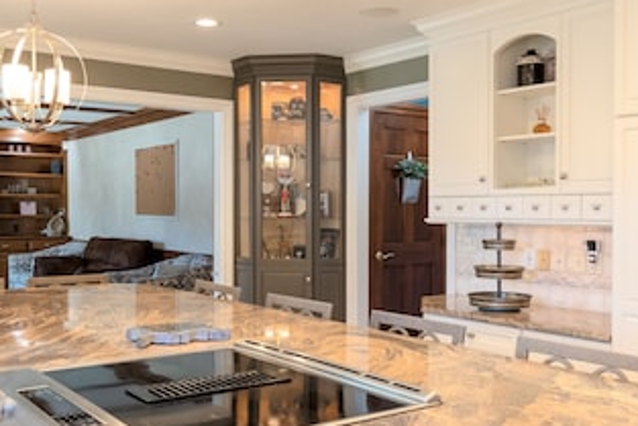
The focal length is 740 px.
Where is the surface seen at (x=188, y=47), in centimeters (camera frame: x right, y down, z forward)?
(-90, -112, 524)

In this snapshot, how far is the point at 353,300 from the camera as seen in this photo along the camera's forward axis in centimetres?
555

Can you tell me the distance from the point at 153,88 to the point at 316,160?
4.19 feet

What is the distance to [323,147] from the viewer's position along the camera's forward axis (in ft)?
18.3

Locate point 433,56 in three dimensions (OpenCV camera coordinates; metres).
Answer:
(0.67, -0.91, 4.51)

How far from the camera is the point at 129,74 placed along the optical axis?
5.32 meters

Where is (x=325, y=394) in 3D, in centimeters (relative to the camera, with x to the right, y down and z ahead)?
(1, 40, 161)

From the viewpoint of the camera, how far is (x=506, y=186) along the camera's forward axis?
165 inches

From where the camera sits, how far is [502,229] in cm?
438

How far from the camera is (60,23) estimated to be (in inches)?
181

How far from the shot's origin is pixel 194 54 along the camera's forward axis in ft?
17.9

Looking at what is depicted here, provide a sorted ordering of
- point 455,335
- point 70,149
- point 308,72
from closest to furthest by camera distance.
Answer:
point 455,335
point 308,72
point 70,149

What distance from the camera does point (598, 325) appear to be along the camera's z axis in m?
3.51

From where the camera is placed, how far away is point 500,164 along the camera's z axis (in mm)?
4189

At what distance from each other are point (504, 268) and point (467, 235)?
1.70ft

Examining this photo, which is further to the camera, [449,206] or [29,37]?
[449,206]

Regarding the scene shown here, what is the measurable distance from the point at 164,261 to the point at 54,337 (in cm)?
519

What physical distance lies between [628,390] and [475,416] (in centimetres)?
45

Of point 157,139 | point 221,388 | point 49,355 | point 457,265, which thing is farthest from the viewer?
point 157,139

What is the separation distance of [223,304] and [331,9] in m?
2.01

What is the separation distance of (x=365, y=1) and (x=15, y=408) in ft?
10.4

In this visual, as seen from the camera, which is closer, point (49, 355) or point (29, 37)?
point (49, 355)

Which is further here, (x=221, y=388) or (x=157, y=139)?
(x=157, y=139)
